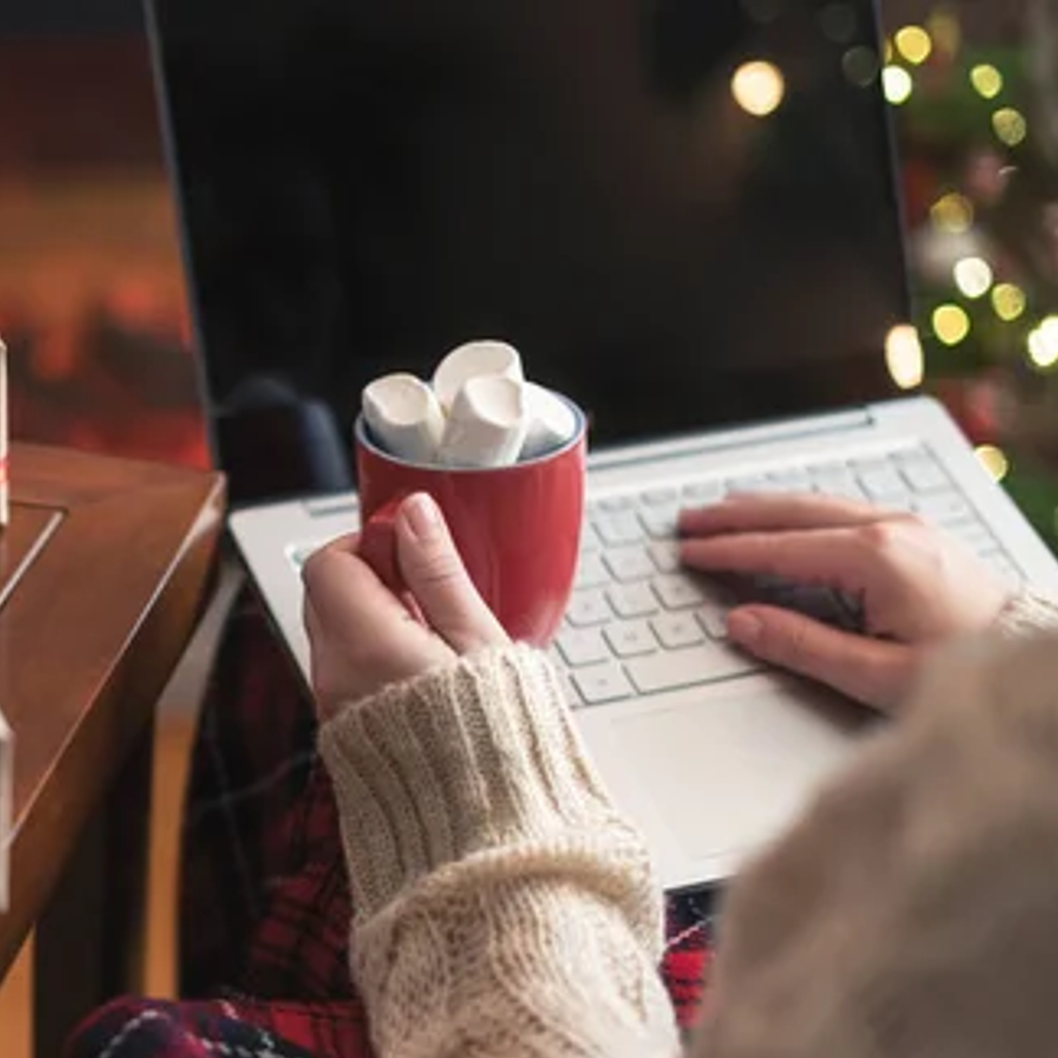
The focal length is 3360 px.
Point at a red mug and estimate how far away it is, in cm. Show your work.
Location: (491, 524)
Edges: (360, 471), (576, 560)
Size in pixels = √((576 − 360)² + (560 − 471)²) = 234 px
Actual size ≈ 9.0 cm
Depth = focal length × actual size ÷ size in pixels = 3360 × 9.0 ÷ 234 = 129.2 cm
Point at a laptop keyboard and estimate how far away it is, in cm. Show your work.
Location: (680, 605)
Edges: (295, 560), (955, 488)
Size in pixels = √((955 − 295)² + (560 − 488)²) = 664 px
Actual size ≈ 27.7 cm
Depth = focal length × actual size ÷ size in pixels = 3360 × 27.7 ÷ 664 = 140.2 cm
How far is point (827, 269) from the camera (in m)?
1.52
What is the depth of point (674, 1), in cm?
148.7
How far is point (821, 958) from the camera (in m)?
0.86
